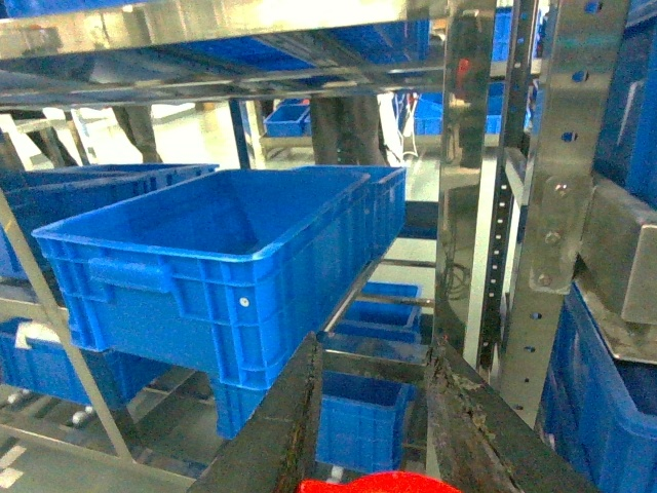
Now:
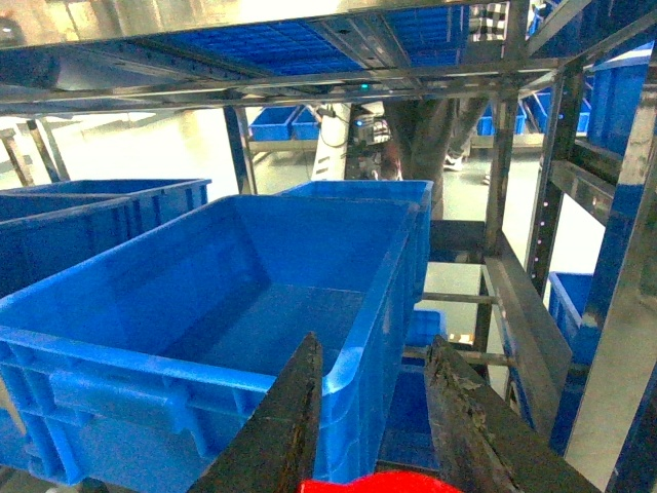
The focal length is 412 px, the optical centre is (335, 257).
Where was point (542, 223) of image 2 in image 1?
[501, 204]
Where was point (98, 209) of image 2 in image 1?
[121, 181]
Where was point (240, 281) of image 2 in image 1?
[233, 240]
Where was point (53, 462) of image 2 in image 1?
[88, 334]
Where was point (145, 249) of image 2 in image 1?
[155, 201]
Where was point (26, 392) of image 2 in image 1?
[71, 279]
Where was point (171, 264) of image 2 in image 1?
[175, 217]
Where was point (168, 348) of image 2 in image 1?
hidden
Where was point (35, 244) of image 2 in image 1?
[72, 205]
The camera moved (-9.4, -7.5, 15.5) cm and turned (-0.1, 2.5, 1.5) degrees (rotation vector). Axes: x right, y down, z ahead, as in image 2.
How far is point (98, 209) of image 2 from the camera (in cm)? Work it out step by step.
In image 1: (121, 181)
Lens distortion: small
Corrected for the turn = (121, 181) rotated by (0.1, -2.5, -1.5) degrees = (96, 184)
Parallax in y = 184 - 209 = -25 px
Pixels from centre = 184 - 257 = -73 px
Depth = (focal length * move down - pixels from centre * move ahead) / parallax = (412 * (-7.5) - (-73) * 15.5) / (-25) = (-3090 - (-1131.5)) / (-25) = -1958.5 / (-25) = 78.3 cm
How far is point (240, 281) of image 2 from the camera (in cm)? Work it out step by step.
In image 1: (233, 240)
Lens distortion: small
Corrected for the turn = (233, 240) rotated by (0.1, -2.5, -1.5) degrees = (213, 242)
Parallax in y = 242 - 281 = -39 px
Pixels from centre = 242 - 257 = -15 px
Depth = (focal length * move down - pixels from centre * move ahead) / parallax = (412 * (-7.5) - (-15) * 15.5) / (-39) = (-3090 - (-232.5)) / (-39) = -2857.5 / (-39) = 73.3 cm
